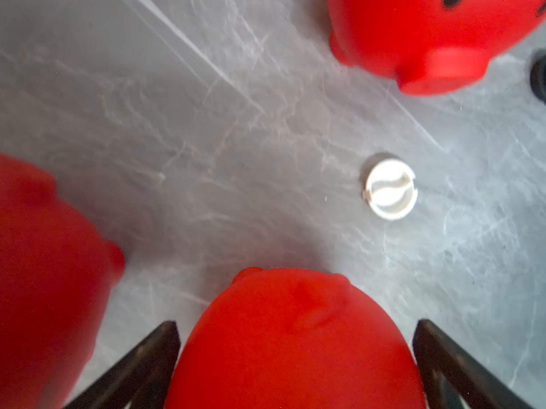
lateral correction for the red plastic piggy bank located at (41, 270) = 3 inches left
